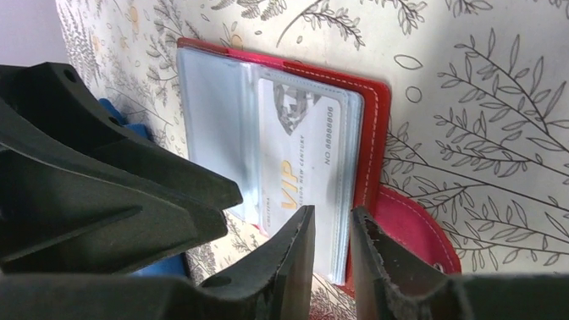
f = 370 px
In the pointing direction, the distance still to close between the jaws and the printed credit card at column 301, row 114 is 0.039 meters.
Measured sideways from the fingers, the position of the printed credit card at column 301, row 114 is 0.013 meters to the left.
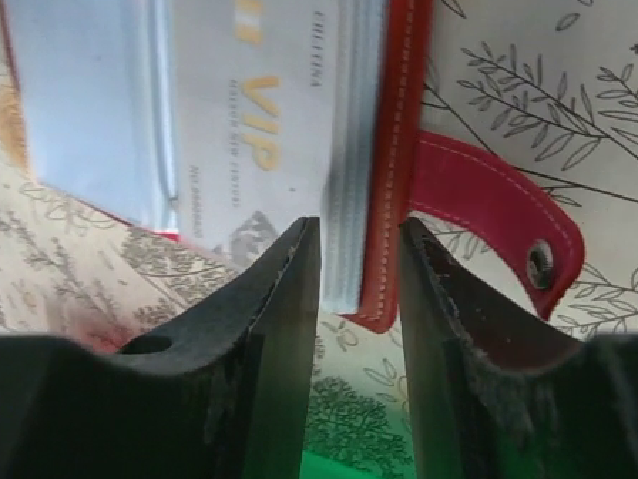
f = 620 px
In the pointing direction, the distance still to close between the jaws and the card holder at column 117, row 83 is 0.054 meters.
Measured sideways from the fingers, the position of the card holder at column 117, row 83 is 0.073 meters to the left.
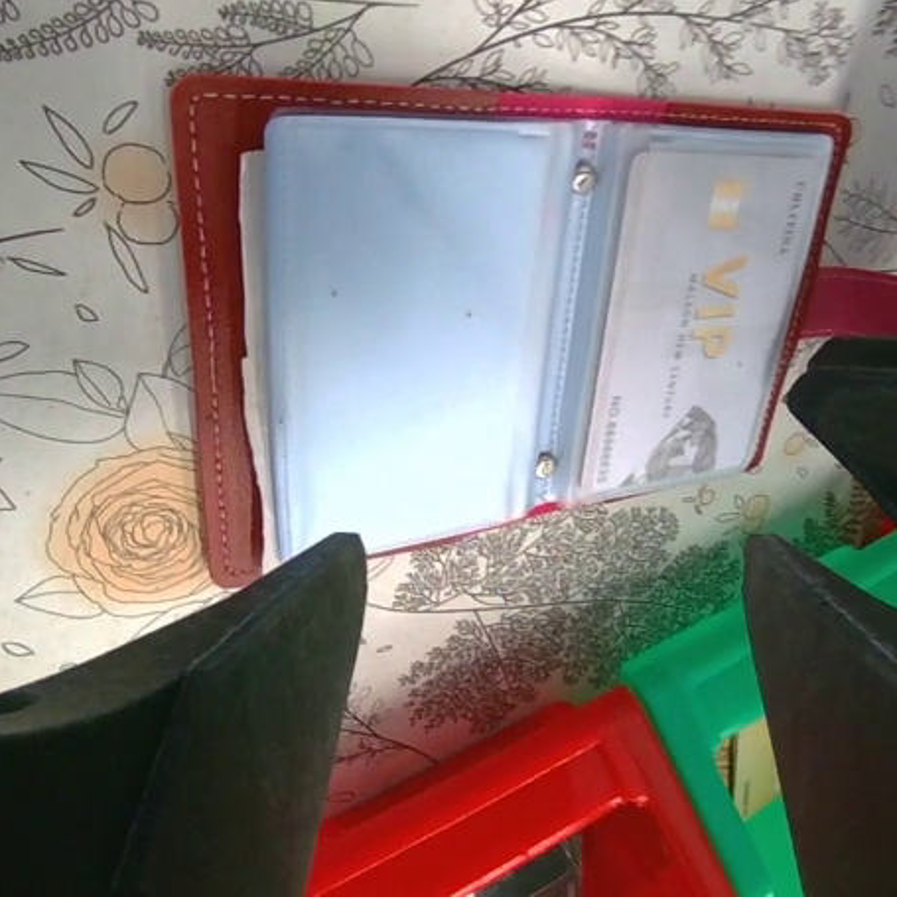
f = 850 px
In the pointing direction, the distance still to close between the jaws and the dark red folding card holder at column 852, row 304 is 0.107 meters.
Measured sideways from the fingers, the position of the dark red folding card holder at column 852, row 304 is 0.085 meters to the right.
